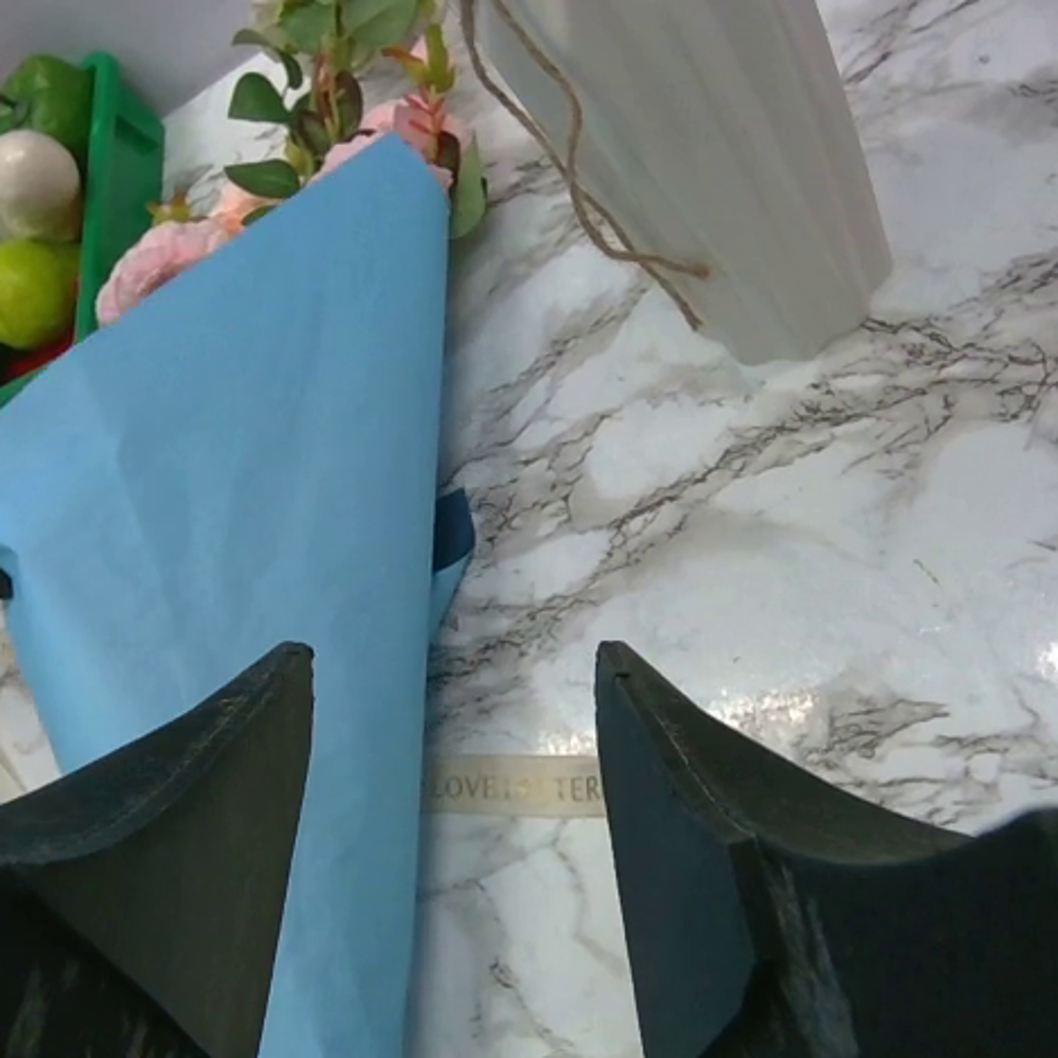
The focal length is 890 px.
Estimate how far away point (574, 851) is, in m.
0.361
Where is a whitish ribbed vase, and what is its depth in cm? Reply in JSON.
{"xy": [723, 159], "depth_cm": 24.4}
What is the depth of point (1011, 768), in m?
0.287
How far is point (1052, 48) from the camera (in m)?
0.331
